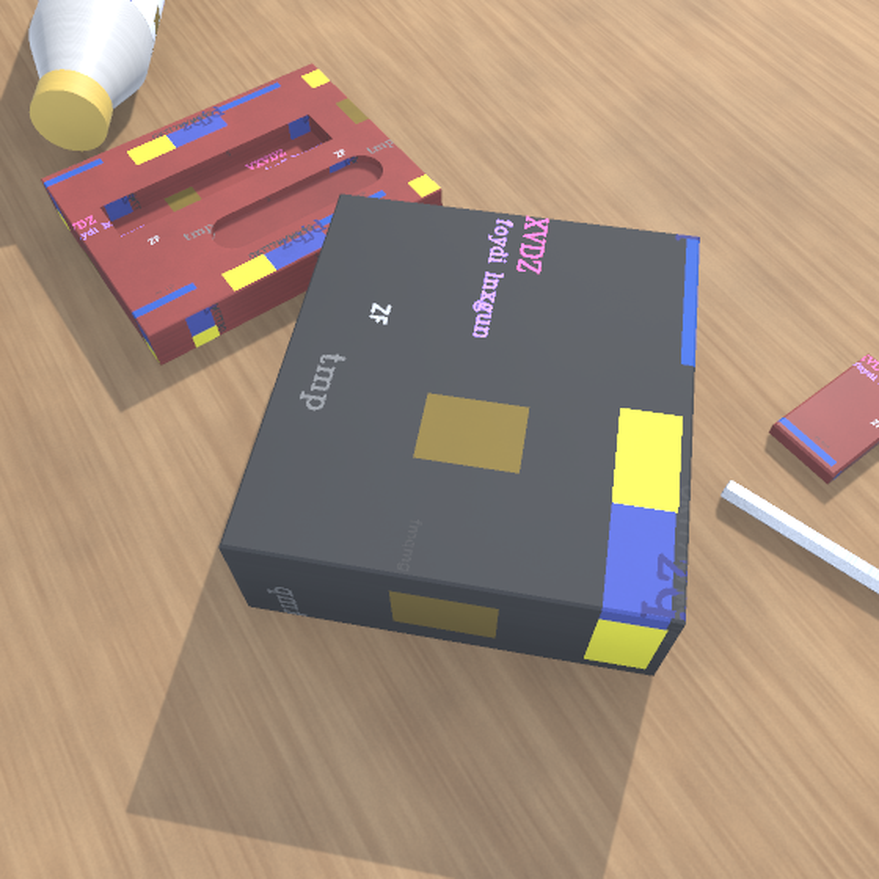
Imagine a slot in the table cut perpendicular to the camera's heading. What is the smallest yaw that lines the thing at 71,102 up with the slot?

89 deg

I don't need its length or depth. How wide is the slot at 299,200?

1.9 centimeters

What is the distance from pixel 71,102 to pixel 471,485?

24.1 centimeters

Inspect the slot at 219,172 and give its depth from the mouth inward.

0.9 centimeters

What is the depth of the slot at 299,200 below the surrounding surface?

0.3 centimeters

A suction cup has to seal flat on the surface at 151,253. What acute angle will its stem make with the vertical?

0 deg

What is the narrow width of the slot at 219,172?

1.9 centimeters

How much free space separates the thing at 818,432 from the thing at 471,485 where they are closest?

3.5 centimeters

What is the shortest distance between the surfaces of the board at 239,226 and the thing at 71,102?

0.8 centimeters

